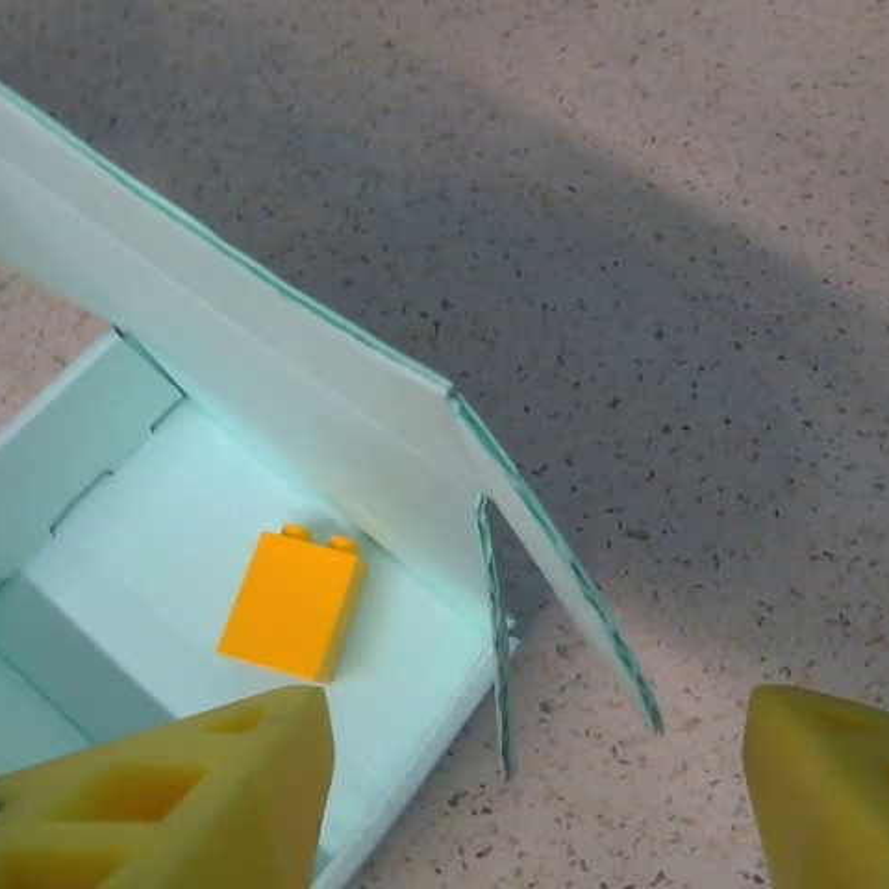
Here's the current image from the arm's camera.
As seen in the frame, should the small yellow block at 291,615 be carried up or down to reach the paper box at 210,463? Answer in JSON.
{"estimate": "up"}
Does the paper box at 210,463 have to shift right or left so it's in the horizontal middle of the photo? Answer in JSON.
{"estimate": "right"}
Say right or left: where are the gripper jaws relative to the small yellow block at 291,615 in the photo? Answer in JSON.
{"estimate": "right"}
Would the fingertips stop short of being level with the paper box at 210,463 if the gripper moved 14 in the way it points? Answer in JSON.
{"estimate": false}
